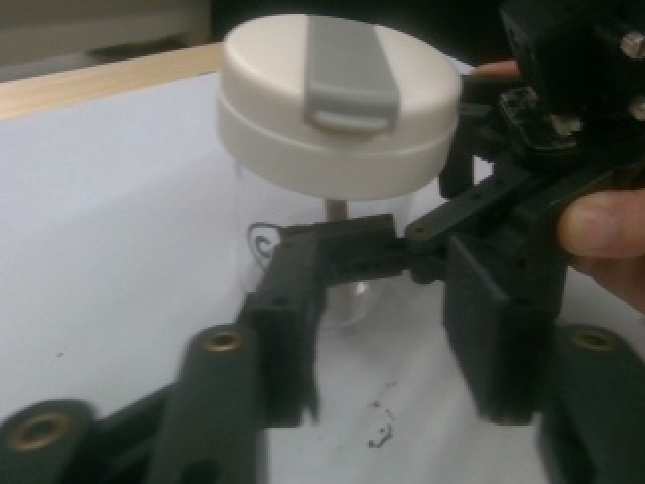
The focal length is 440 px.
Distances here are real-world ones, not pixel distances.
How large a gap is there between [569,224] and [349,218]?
6.2cm

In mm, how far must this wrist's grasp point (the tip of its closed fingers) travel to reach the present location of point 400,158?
36

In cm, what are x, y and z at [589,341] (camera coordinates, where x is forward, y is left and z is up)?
(6.7, -4.3, -1.6)

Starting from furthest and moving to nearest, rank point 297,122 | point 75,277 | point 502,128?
point 75,277, point 502,128, point 297,122

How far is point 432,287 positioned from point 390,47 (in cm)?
12.8

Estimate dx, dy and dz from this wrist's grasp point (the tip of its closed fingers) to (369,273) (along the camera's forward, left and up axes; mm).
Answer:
(14, 1, -2)

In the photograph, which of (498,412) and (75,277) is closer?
(498,412)

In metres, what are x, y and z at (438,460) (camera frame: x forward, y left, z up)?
(0.166, -0.045, -0.084)

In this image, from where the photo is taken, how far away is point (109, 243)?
22.9 centimetres

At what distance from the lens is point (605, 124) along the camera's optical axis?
13.2 centimetres

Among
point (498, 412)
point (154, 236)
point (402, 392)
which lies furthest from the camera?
point (154, 236)

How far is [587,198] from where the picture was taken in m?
0.121

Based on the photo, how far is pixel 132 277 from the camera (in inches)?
8.45

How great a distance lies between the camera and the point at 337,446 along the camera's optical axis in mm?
166

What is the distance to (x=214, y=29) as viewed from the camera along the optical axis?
5.381 feet

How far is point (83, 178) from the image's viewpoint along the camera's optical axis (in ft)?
0.866

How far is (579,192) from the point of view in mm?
122

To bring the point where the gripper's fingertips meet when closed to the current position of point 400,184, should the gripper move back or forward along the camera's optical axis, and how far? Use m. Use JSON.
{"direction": "forward", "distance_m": 0.021}

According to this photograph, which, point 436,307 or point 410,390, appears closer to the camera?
point 410,390

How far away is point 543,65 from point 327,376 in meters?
0.140

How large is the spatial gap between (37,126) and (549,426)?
1.114 ft

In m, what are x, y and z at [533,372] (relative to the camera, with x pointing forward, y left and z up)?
(0.074, -0.037, -0.023)

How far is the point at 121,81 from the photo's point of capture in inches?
16.18

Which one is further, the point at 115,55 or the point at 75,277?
the point at 115,55

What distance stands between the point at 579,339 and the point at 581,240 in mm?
62

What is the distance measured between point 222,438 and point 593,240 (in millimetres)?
112

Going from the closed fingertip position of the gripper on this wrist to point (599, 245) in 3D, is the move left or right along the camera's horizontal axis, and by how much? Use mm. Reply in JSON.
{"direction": "right", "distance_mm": 63}
